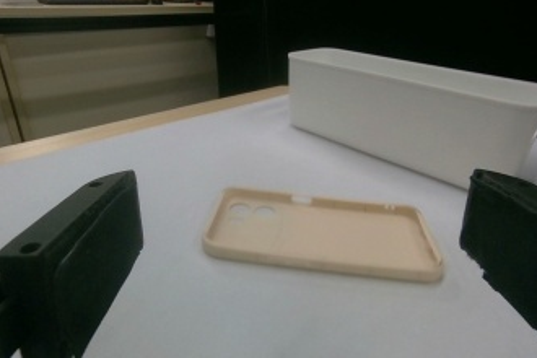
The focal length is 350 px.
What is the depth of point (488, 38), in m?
0.858
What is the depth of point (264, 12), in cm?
148.3
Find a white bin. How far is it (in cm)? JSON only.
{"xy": [446, 121], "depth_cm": 32.8}
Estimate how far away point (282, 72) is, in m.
1.511
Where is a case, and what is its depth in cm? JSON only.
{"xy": [272, 228], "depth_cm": 28.1}
